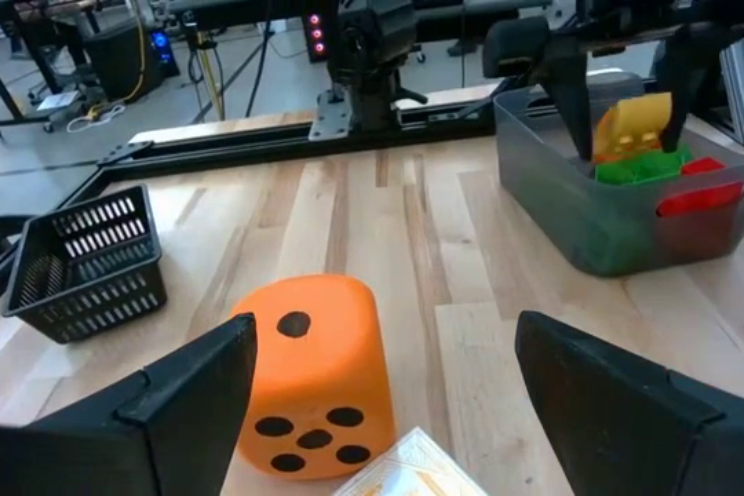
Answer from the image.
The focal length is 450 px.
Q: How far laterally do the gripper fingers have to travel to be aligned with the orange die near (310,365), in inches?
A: 1.1in to the left.
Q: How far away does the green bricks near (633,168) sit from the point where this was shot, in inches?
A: 13.1in.
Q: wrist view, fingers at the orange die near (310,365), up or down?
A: Down.
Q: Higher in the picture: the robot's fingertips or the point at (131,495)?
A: The robot's fingertips.
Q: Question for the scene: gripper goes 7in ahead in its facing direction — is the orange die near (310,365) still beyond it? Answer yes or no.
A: No.
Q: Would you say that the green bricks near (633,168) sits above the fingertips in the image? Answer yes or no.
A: Yes.
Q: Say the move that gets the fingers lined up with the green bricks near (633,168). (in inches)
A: 8.0in to the right and 0.0in up.
